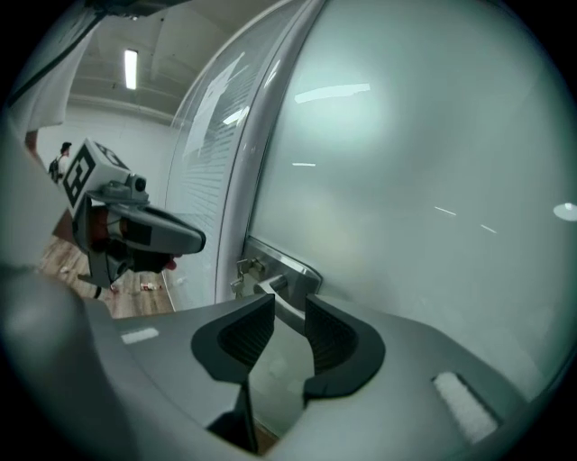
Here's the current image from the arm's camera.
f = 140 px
Query: What depth would a depth sensor at the camera report for the point at x=388, y=140 in millimeters?
Result: about 131 mm
Query: What is the distance between the point at x=307, y=216 and the point at x=357, y=122, measured point to point in millimeters?
Result: about 155 mm
Query: Would you say the point at x=253, y=262 or the point at x=340, y=125 is farther from the camera?
Result: the point at x=253, y=262
